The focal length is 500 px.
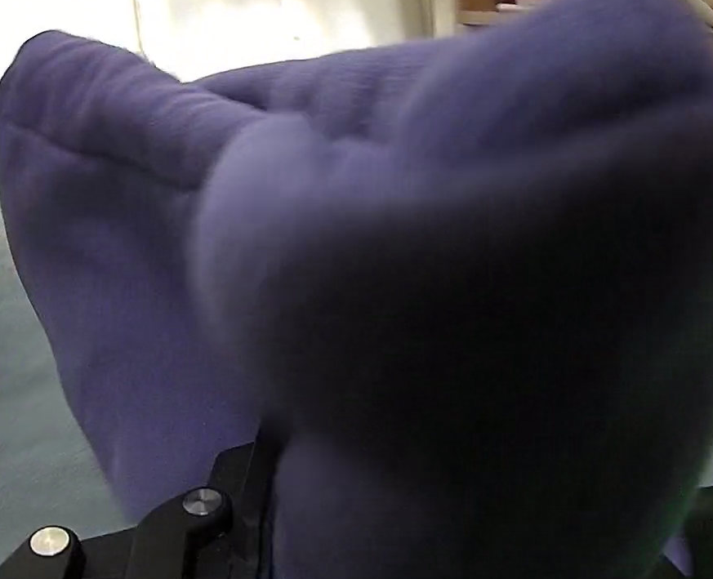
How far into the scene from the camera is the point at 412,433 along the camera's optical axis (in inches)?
2.40

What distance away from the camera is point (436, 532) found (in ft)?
0.200

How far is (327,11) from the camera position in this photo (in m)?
1.164

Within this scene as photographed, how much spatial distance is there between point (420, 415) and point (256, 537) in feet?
0.109

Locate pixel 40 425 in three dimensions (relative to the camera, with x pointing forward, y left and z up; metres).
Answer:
(0.271, 0.202, -0.089)

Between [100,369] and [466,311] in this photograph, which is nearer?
[466,311]

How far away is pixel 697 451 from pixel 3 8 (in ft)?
4.301

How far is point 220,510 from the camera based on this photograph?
0.072 meters

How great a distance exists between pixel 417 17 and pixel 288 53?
35.7 centimetres

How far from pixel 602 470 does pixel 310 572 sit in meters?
0.044

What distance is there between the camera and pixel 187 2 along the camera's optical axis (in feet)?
3.320

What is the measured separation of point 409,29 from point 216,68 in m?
0.510

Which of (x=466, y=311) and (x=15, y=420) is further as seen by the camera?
(x=15, y=420)

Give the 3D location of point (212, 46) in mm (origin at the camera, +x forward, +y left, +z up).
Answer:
(1091, 343, 591)

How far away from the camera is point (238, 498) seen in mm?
76

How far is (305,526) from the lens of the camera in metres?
0.069

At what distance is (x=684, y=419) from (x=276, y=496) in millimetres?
63

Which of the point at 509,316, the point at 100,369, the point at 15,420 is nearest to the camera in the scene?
the point at 509,316

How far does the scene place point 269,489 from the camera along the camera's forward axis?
0.257ft

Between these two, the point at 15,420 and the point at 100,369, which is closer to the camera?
the point at 100,369

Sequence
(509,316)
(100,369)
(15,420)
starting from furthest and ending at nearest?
(15,420), (100,369), (509,316)

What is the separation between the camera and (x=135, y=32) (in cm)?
98.8

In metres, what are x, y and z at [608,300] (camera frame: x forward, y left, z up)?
(0.053, -0.029, -0.001)
